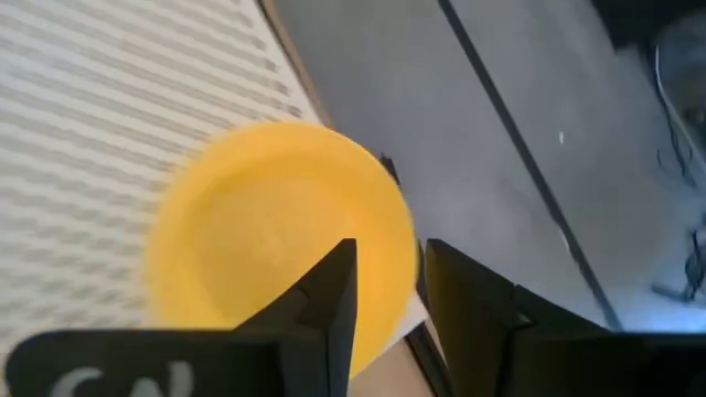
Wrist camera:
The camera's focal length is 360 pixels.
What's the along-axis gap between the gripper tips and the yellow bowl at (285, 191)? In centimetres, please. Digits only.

9.5

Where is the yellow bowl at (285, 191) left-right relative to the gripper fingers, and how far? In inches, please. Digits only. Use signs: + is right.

-1.9

